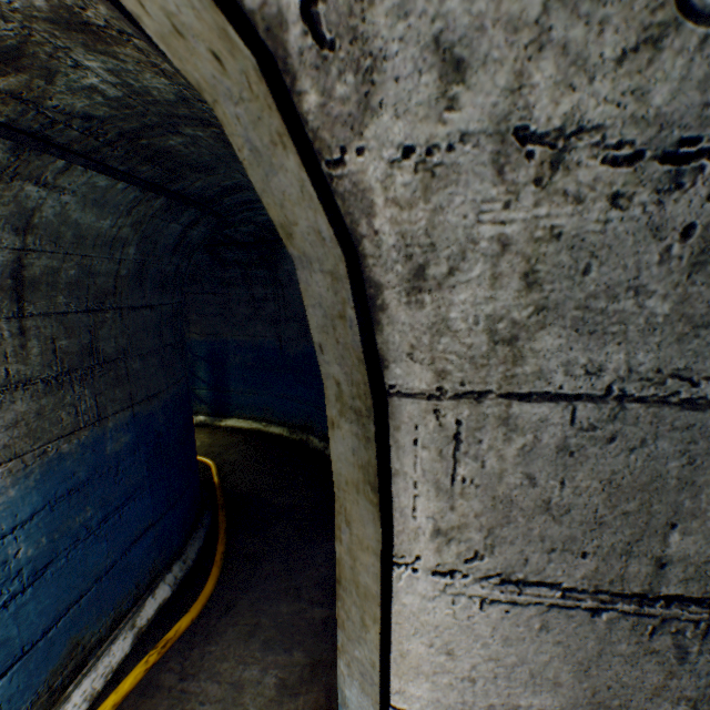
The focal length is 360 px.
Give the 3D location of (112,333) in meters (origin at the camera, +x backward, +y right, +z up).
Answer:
(-2.27, -1.55, 0.14)

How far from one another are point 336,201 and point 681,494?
2.17 ft

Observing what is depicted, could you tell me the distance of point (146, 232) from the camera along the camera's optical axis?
2.29m

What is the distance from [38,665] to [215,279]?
15.6ft

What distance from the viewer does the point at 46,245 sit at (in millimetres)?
1725

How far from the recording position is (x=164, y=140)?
1.62 metres

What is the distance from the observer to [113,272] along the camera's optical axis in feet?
7.20

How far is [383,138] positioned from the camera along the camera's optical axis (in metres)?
0.40

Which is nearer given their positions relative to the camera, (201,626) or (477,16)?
(477,16)

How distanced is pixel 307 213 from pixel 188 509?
11.5 ft

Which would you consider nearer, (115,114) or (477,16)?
(477,16)

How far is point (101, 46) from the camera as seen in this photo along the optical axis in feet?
3.16

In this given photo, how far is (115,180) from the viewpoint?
70.3 inches

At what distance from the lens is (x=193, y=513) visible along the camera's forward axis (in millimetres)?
3363

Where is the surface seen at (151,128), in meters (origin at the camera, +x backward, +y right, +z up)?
(-1.50, -0.86, 0.96)

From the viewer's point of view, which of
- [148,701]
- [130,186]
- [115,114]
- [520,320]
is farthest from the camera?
[148,701]

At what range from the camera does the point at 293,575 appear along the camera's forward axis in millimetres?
3010

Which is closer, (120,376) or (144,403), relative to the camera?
(120,376)

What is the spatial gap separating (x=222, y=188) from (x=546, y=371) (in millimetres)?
2491

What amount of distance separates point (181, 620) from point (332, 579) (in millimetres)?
1134

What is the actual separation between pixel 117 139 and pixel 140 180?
0.35 meters

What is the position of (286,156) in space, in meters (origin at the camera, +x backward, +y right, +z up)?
(-0.43, -0.08, 0.24)

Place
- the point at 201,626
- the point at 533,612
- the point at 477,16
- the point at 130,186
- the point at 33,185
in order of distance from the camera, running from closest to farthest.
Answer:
the point at 477,16 < the point at 533,612 < the point at 33,185 < the point at 130,186 < the point at 201,626
